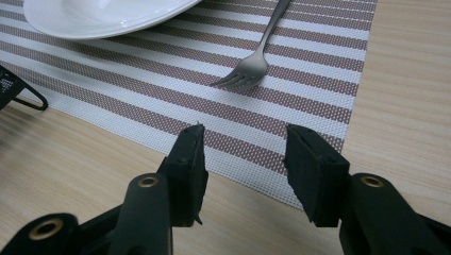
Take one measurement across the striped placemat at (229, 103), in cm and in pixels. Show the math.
Physical size ~ 23.2 cm
Endpoints: (50, 103), (352, 103)
Size in pixels = 352 - 50 = 302 px
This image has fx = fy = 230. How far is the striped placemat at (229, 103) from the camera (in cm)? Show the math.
Depth = focal length * physical size / size in pixels = 230 * 23.2 / 302 = 17.7 cm
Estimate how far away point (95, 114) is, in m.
0.18
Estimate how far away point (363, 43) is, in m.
0.17
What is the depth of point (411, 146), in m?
0.13
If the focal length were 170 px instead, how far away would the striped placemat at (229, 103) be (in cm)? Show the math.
Depth = focal length * physical size / size in pixels = 170 * 23.2 / 302 = 13.1 cm
